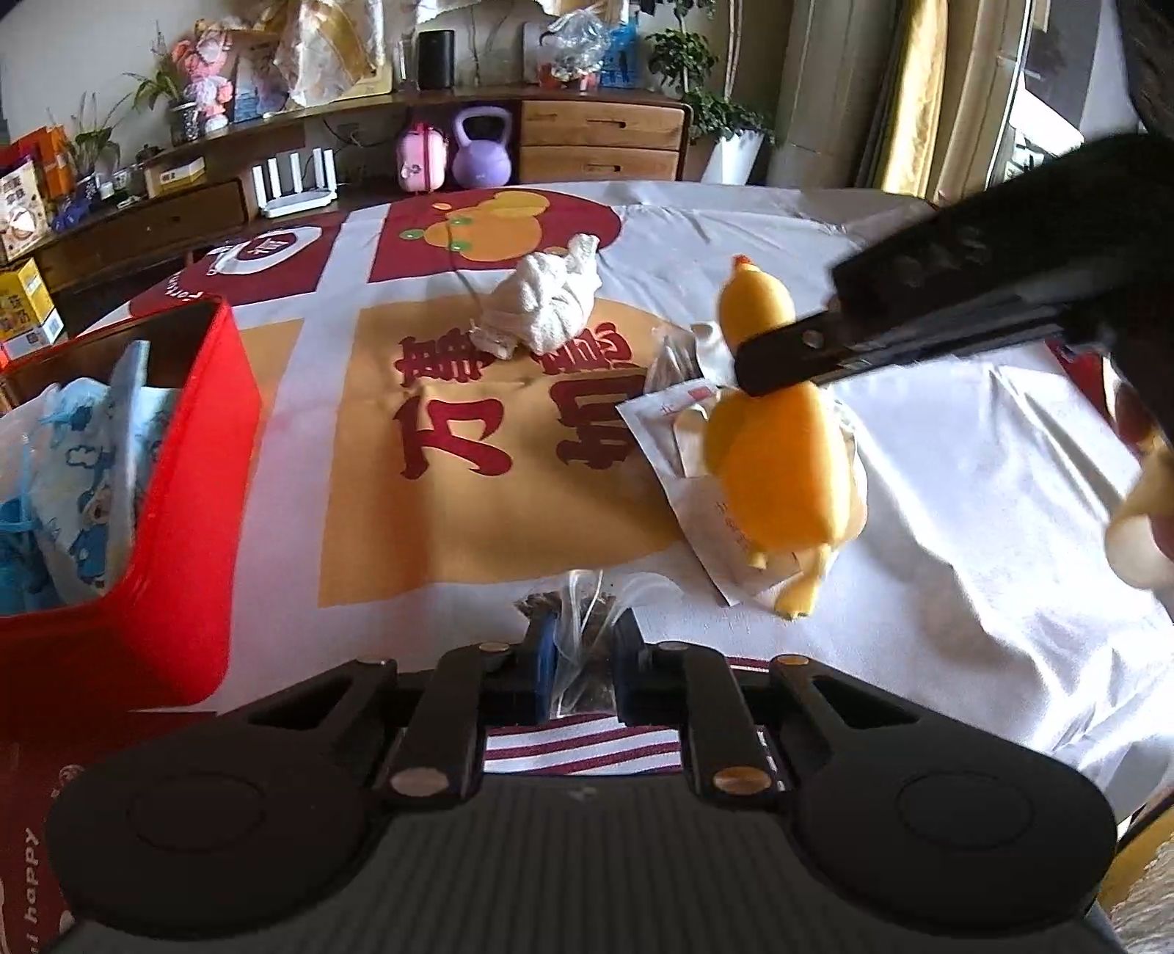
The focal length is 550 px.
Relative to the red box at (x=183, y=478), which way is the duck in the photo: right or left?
right
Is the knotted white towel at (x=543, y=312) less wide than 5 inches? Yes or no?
yes
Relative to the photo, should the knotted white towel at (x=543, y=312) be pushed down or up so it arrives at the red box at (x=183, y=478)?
down
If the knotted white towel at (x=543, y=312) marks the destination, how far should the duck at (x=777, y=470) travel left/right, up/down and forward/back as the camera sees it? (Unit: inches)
left 3.2, up 3.4 and forward 4.4
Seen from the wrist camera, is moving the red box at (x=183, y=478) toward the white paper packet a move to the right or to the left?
right
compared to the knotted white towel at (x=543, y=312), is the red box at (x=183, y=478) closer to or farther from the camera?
closer
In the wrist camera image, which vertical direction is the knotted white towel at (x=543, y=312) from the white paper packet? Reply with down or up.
up
